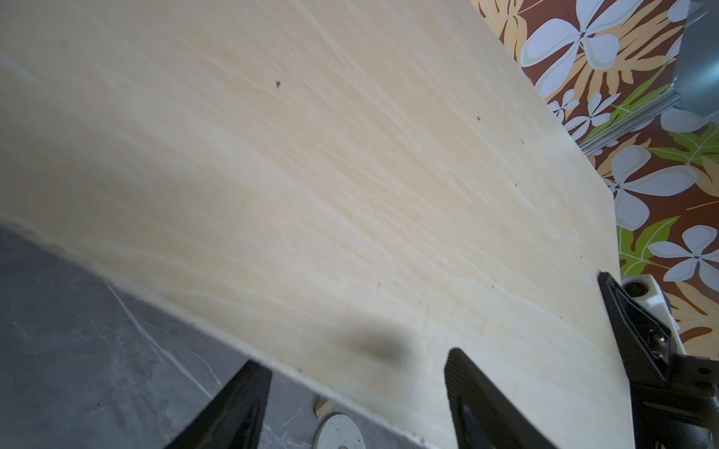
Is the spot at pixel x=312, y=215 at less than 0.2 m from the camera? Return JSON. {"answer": true}
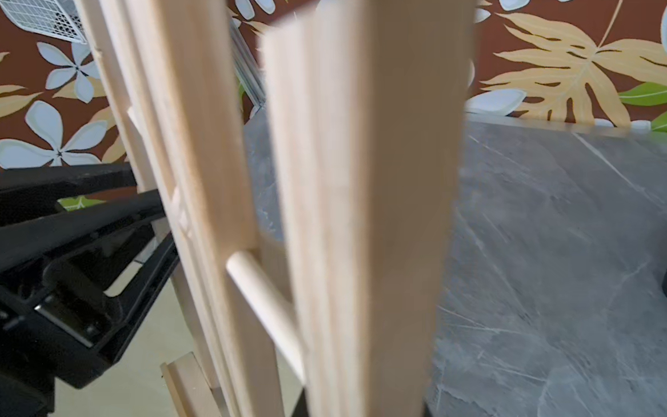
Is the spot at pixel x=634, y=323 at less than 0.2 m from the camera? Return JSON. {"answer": false}
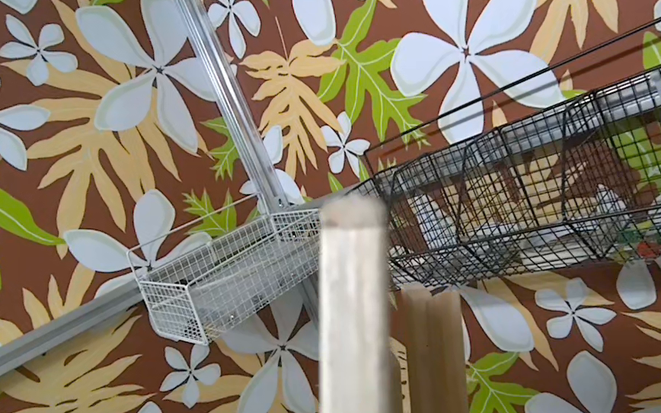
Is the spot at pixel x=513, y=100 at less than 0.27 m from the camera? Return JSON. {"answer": false}
